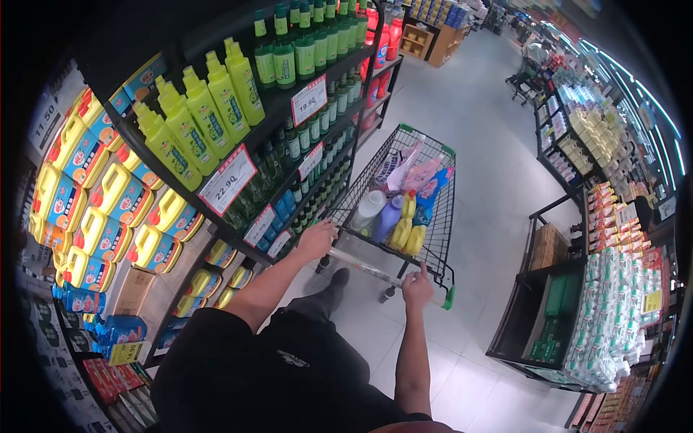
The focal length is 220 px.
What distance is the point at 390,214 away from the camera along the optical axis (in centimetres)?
101.2

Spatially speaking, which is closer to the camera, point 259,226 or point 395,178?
point 259,226

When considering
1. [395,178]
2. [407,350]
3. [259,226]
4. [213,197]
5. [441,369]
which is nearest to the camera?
[213,197]

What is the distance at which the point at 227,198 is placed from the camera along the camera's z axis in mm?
445

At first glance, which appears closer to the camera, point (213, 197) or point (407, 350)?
point (213, 197)

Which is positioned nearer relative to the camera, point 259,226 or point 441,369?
point 259,226

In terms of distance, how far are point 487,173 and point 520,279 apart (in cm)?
108.1

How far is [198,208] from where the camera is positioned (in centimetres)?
39.2

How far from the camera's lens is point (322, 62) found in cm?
48.1

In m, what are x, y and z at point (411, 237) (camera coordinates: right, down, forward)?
(0.273, 0.036, 1.029)

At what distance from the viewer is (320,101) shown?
1.819 ft

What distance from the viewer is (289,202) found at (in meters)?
0.889

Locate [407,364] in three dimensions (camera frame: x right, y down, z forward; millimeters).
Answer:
(133, 335, 464)

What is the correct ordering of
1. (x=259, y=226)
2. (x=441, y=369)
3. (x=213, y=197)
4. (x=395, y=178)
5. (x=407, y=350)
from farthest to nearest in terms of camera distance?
(x=441, y=369) > (x=395, y=178) > (x=259, y=226) > (x=407, y=350) > (x=213, y=197)

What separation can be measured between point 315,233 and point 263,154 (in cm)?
26.5

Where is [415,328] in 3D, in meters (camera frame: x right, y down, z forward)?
(0.173, 0.275, 0.556)

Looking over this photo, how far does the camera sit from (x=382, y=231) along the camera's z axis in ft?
3.470

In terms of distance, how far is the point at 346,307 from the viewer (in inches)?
55.06

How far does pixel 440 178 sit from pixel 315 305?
846mm

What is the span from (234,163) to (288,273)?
0.933ft

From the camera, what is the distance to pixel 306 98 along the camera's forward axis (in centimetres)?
49.3

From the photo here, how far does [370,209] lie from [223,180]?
0.647 metres

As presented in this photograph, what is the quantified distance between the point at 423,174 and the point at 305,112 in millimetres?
681
